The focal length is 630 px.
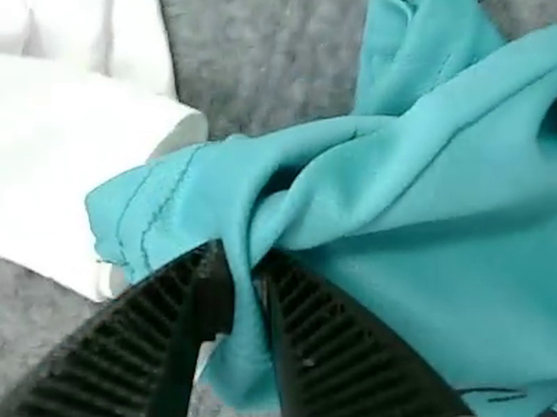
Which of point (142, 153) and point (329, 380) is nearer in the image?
point (329, 380)

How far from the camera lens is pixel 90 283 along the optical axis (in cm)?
18.3

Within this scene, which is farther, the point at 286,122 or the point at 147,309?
the point at 286,122

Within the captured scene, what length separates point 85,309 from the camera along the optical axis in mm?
210

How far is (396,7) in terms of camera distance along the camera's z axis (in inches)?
6.66

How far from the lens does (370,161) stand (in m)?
0.124

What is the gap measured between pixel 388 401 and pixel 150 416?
3.2 centimetres

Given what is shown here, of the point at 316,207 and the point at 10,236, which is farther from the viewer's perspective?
the point at 10,236

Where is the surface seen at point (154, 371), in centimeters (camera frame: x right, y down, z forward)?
(-1.8, 2.4, 9.3)

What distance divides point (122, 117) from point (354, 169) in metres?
0.077

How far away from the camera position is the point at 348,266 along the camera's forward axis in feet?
0.426

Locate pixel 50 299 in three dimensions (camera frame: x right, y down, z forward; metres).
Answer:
(-0.075, 0.030, 0.210)

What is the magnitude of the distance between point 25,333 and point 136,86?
95 mm

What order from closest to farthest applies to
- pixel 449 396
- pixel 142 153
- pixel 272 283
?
pixel 449 396 < pixel 272 283 < pixel 142 153

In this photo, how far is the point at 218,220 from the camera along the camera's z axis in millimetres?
125

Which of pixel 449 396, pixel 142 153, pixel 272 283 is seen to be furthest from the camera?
pixel 142 153

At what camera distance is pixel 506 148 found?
0.122 metres

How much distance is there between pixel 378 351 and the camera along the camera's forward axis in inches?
3.82

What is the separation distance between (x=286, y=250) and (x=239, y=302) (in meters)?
0.014

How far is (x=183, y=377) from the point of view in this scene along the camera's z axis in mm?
107

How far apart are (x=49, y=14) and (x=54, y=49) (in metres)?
0.011

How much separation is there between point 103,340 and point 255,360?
3.7 centimetres

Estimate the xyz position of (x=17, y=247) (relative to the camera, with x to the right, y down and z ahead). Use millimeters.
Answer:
(-79, 12, 191)
